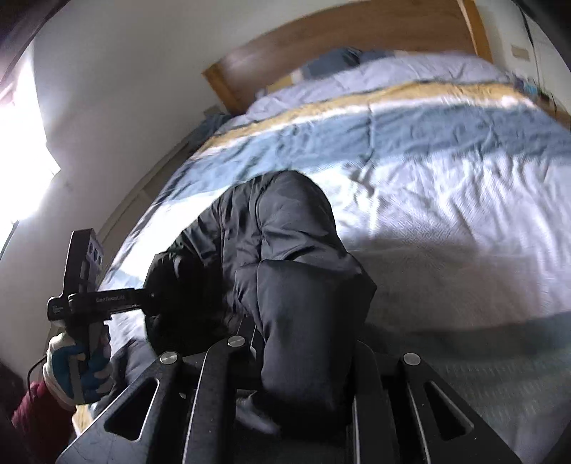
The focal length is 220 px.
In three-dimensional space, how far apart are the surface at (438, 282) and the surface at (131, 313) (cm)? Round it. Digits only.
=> 59
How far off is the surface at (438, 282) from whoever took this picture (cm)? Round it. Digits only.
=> 19
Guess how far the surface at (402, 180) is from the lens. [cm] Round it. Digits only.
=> 32
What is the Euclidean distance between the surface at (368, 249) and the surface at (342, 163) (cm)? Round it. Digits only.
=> 23
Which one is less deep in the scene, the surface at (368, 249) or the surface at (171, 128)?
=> surface at (368, 249)
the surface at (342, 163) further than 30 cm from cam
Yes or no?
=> Yes
